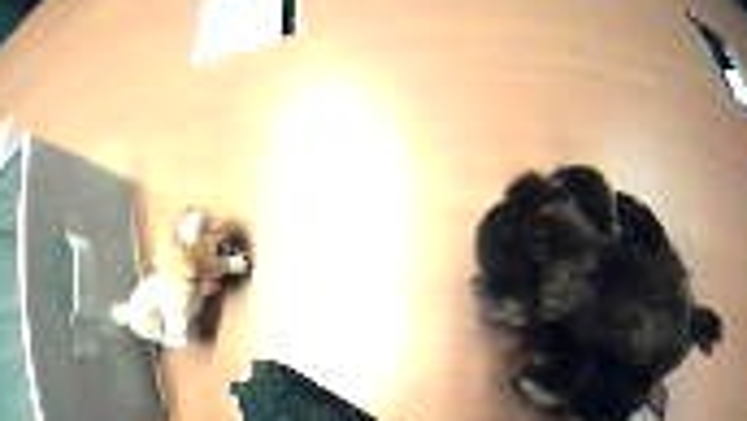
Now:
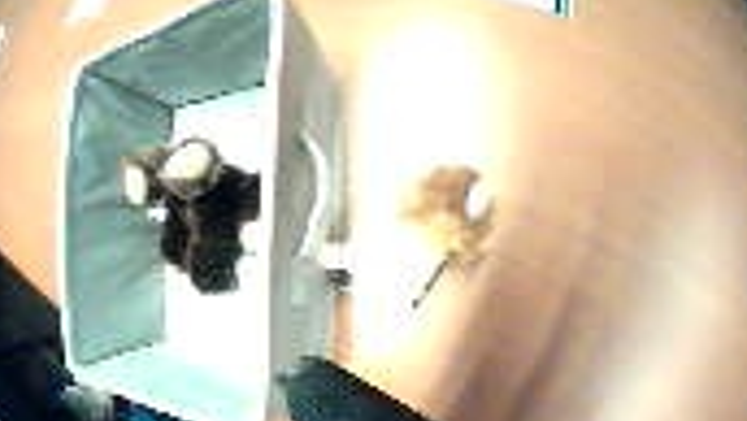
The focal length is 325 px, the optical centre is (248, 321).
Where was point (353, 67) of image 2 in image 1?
[142, 161]
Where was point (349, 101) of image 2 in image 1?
[141, 194]
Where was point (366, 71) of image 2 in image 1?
[148, 166]
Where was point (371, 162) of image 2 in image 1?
[160, 235]
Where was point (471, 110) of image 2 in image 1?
[219, 161]
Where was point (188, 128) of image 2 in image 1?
hidden
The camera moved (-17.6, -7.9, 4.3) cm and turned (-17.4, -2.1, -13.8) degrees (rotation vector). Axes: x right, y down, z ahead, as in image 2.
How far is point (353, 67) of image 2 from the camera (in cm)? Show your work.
In image 1: (142, 161)
Lens distortion: too large to triangulate
Estimated depth ≈ 28.2 cm
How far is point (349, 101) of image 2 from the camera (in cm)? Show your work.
In image 1: (141, 194)
Lens distortion: too large to triangulate
Estimated depth ≈ 29.3 cm
